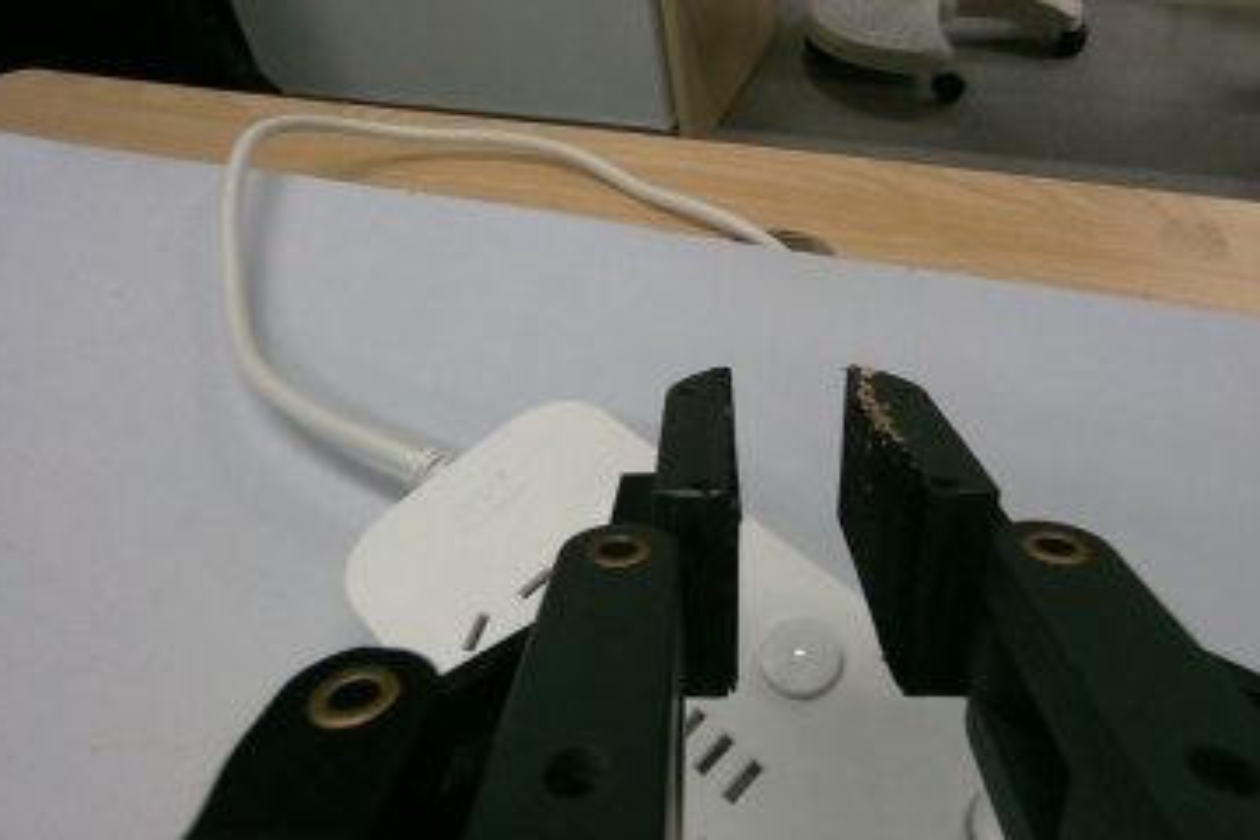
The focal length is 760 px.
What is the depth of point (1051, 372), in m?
0.220
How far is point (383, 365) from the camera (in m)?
0.243
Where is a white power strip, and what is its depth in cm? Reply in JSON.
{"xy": [820, 757], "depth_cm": 12.2}
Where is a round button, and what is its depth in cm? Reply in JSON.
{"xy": [799, 656], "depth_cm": 13.2}
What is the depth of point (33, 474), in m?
0.223
